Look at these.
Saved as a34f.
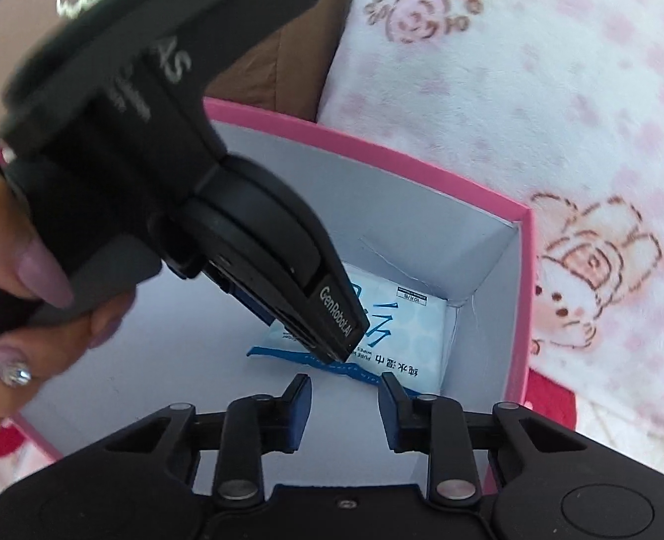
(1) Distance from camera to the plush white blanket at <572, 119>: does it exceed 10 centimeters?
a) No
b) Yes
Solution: b
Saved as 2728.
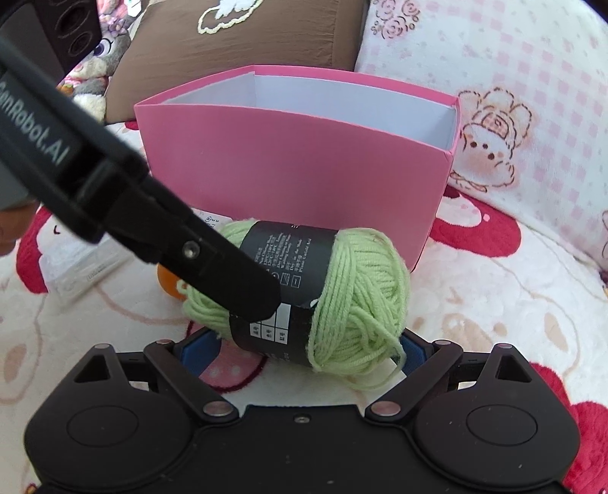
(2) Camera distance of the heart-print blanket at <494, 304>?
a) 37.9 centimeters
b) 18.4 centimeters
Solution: b
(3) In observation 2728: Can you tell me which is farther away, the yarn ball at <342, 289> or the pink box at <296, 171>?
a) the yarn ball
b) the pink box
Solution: b
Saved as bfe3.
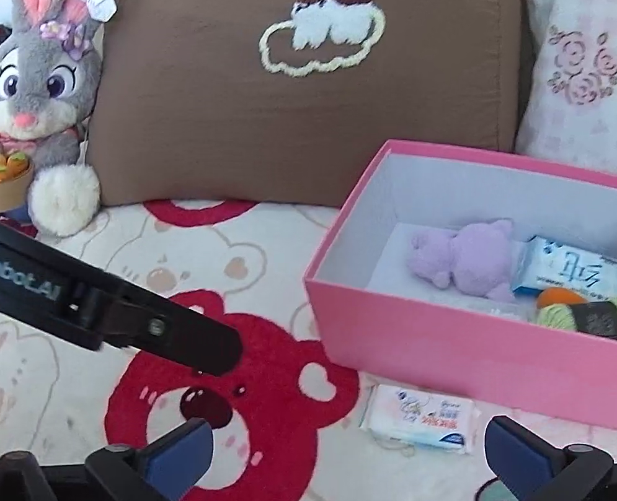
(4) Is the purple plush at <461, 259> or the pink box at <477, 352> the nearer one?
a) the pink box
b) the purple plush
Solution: a
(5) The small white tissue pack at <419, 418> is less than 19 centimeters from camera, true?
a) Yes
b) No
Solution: b
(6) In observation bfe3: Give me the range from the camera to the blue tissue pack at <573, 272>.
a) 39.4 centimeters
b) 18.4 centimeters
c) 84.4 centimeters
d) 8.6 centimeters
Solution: a
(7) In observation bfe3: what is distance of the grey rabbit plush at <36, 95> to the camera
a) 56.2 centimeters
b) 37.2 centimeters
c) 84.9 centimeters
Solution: a
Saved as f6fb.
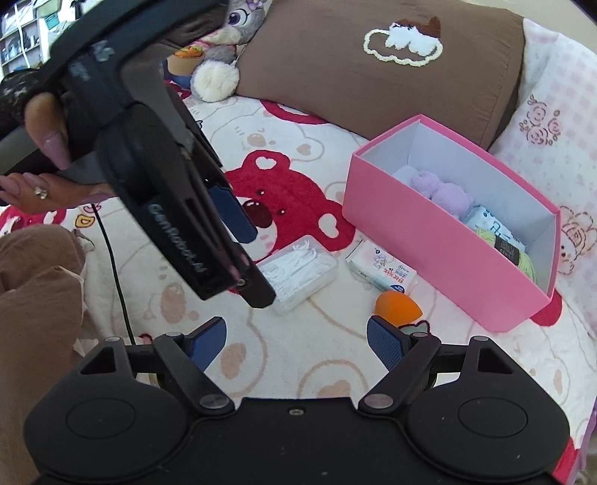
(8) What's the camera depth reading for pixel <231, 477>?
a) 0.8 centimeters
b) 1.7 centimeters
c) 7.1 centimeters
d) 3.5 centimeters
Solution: d
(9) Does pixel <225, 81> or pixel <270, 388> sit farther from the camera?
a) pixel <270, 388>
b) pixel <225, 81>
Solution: b
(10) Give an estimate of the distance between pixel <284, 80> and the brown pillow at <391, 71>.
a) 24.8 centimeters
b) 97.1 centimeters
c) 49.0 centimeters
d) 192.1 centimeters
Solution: a
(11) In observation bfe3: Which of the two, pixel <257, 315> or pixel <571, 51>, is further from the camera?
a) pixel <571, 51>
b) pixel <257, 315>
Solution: b
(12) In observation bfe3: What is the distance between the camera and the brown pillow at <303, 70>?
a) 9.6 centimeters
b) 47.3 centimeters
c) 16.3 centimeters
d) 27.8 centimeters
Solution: b
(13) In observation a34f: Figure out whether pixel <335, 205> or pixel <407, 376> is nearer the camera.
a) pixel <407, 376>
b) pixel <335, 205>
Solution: a
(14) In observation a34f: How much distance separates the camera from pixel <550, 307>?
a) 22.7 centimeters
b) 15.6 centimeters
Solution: a
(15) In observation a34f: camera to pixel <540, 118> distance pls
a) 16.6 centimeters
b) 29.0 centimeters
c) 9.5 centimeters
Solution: a
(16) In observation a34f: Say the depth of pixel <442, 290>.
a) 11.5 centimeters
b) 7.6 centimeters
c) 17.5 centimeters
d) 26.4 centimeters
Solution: d
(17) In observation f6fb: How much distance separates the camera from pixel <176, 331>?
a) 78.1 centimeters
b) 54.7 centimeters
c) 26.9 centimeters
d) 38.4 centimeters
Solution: c
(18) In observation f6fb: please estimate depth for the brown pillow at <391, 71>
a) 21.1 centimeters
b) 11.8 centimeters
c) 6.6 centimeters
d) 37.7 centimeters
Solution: d
